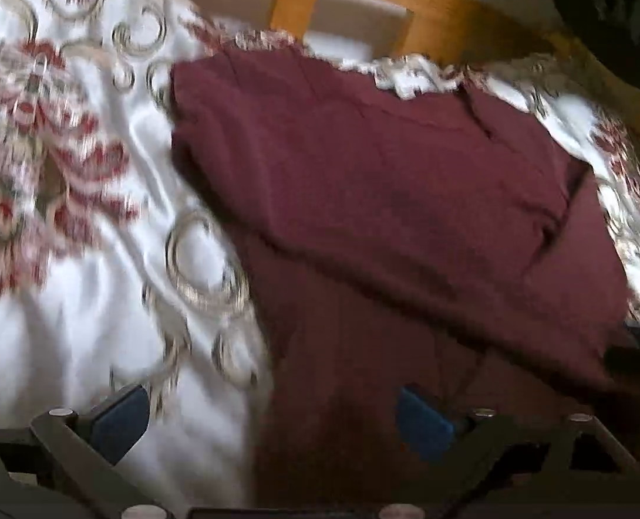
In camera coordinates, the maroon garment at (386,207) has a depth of 0.31m.
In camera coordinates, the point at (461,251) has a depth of 0.32m.
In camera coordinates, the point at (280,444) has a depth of 0.16m.
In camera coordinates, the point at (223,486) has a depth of 0.15m.
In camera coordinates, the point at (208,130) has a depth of 0.28m.
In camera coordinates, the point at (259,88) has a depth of 0.35m.
